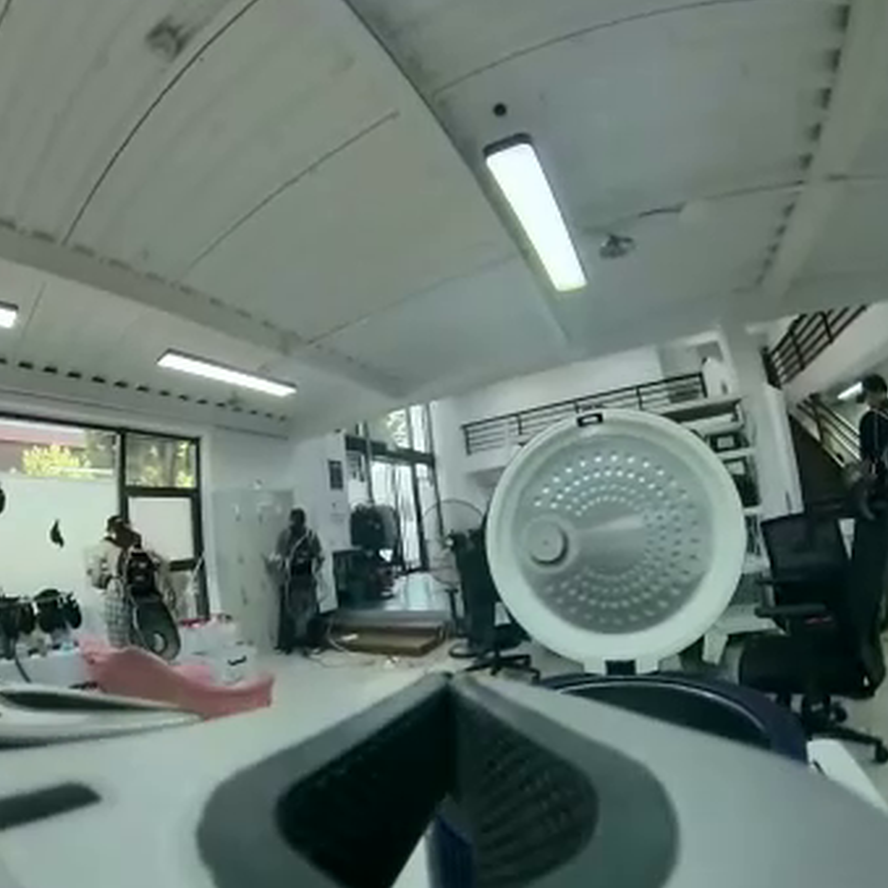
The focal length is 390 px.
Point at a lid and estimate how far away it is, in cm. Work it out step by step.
Pixel: (614, 538)
Endpoints: (485, 542), (745, 542)
Size in the image = 745 - 485 = 260 px
Actual size ≈ 27.4 cm
Distance = focal length · actual size / size in the image = 390 · 27.4 / 260 = 41.1 cm
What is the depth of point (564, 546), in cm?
42.1
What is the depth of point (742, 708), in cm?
25.1
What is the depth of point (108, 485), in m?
3.30
